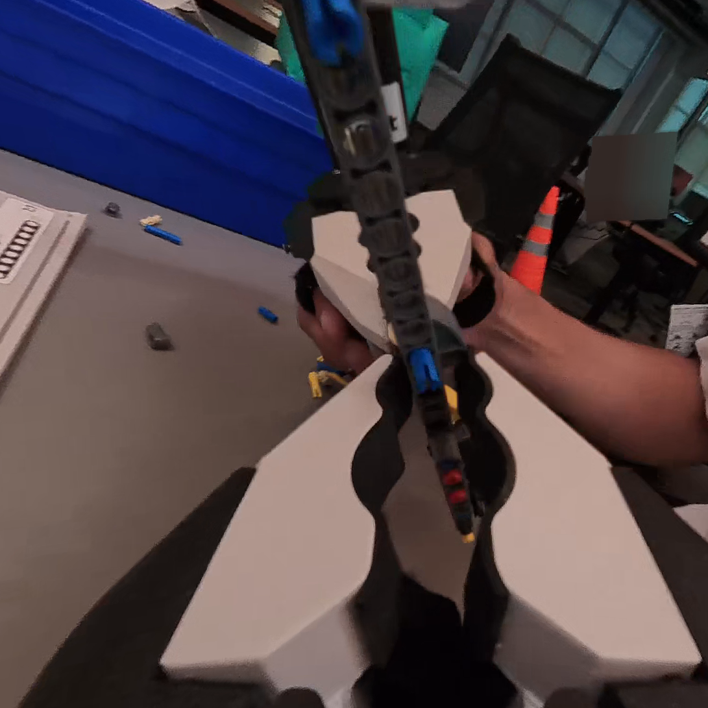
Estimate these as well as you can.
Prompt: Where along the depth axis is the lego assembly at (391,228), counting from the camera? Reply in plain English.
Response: Around 9cm.

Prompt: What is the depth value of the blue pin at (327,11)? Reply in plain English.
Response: It's 8cm away.

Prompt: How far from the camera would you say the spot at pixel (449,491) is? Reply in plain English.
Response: Its depth is about 14cm.

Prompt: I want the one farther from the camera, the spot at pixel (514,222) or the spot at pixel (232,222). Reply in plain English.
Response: The more distant is the spot at pixel (514,222).

